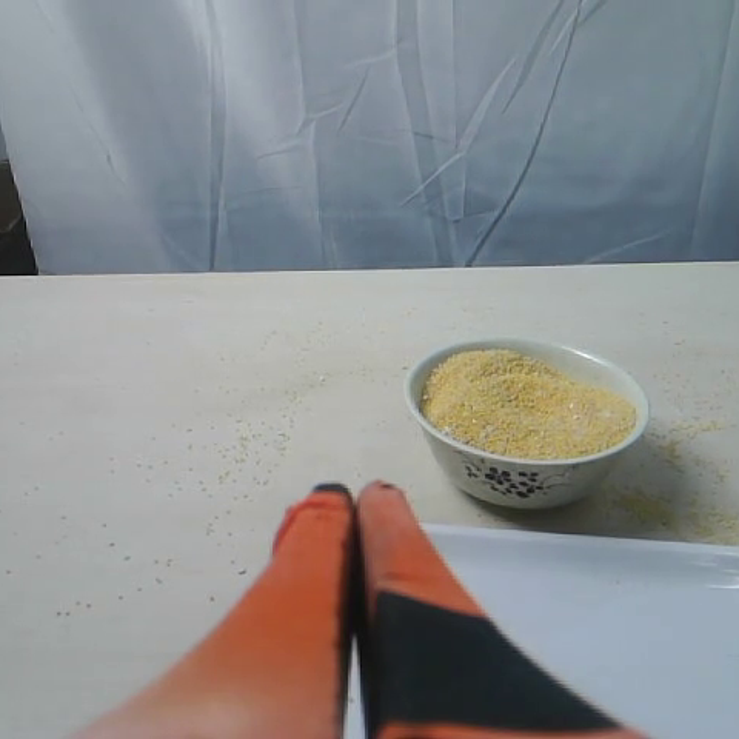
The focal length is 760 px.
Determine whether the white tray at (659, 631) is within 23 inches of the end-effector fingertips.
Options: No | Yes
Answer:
Yes
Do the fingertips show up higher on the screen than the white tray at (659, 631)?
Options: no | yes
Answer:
yes
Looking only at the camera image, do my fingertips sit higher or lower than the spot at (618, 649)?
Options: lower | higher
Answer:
higher
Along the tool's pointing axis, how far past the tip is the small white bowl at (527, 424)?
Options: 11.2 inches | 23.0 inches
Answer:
11.2 inches
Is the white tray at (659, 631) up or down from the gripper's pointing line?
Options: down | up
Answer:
down
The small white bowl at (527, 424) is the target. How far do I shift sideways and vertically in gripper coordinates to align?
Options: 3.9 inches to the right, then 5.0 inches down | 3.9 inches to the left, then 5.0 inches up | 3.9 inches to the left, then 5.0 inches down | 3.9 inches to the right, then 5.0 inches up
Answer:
3.9 inches to the right, then 5.0 inches down
